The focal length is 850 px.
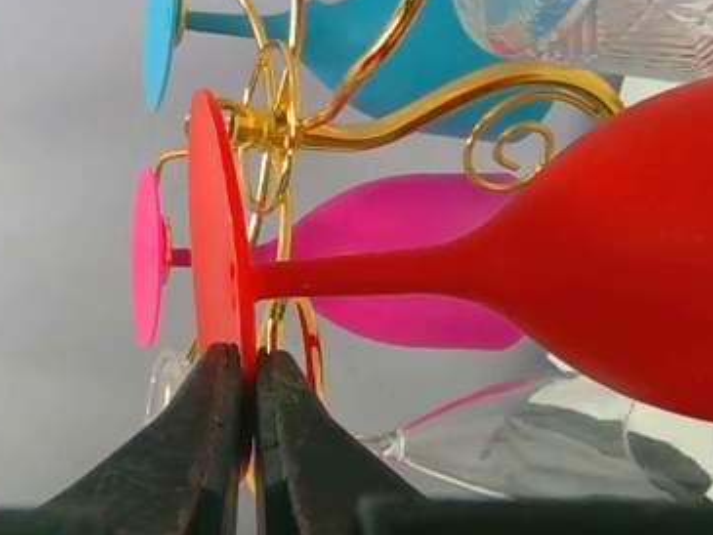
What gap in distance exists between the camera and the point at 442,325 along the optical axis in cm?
38.1

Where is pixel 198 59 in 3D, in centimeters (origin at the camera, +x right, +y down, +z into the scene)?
(-10.0, -13.1, 52.4)

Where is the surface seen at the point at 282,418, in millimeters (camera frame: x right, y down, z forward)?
(-10, 19, 106)

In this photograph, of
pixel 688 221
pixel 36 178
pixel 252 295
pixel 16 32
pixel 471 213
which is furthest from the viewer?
pixel 36 178

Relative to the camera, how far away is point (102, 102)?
1.696ft

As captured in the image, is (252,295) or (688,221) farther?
(688,221)

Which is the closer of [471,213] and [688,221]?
[688,221]

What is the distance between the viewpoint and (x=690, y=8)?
0.589 ft

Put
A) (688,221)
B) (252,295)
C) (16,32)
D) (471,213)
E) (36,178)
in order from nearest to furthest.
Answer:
(252,295)
(688,221)
(471,213)
(16,32)
(36,178)

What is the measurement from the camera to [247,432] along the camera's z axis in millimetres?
101

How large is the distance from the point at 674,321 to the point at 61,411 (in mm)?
508

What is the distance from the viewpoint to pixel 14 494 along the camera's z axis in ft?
1.959

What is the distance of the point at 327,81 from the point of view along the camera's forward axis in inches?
13.84

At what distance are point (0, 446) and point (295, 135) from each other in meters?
0.425

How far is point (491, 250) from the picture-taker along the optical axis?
0.165 meters

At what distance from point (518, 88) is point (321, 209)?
0.377 feet

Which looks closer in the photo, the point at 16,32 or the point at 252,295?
the point at 252,295

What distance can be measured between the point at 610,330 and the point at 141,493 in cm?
11.0

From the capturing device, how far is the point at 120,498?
79mm

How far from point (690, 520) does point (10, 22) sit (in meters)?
0.523

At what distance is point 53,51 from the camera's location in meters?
0.497

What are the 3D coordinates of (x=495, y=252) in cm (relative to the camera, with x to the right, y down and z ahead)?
(2.6, -0.3, 16.5)

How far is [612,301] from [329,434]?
0.268 feet
